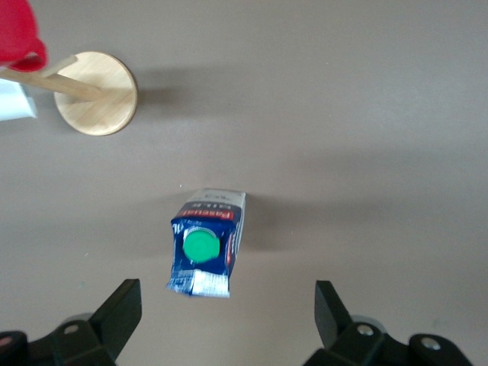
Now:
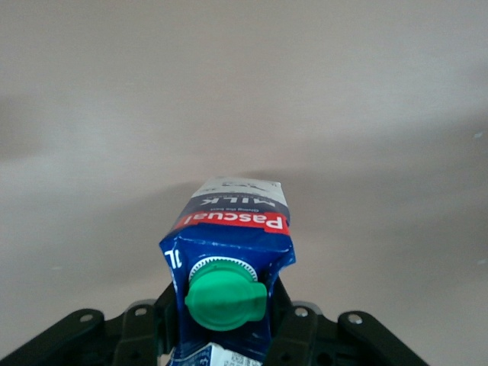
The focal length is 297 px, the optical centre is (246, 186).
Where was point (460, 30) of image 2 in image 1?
out of view
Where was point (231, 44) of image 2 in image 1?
[414, 39]
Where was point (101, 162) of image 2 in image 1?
[290, 126]
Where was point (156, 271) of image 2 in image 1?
[318, 222]
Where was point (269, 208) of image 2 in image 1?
moved
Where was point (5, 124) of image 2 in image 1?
[221, 86]
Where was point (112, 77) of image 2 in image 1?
[313, 56]
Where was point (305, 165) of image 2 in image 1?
[456, 148]
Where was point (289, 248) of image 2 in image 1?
moved
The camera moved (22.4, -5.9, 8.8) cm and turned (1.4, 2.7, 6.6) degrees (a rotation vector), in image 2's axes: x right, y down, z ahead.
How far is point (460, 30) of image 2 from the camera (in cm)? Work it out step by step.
Match in image 1: out of view, so can't triangulate
Depth by eye ≈ 37.9 cm
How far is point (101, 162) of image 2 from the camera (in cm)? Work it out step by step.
Match in image 1: (290, 126)
Lens distortion: small
Without the rotation = (290, 126) rotated by (-1.4, -2.7, -6.6) degrees = (269, 130)
Parallax in x = 269 − 101 = 168 px
Pixels from centre = 269 − 246 = 23 px
Depth = (focal length × move right − pixels from centre × move ahead) / parallax = (297 × 22.4 − 23 × 8.8) / 168 = (6652.8 − 202.4) / 168 = 6450.4 / 168 = 38.4 cm
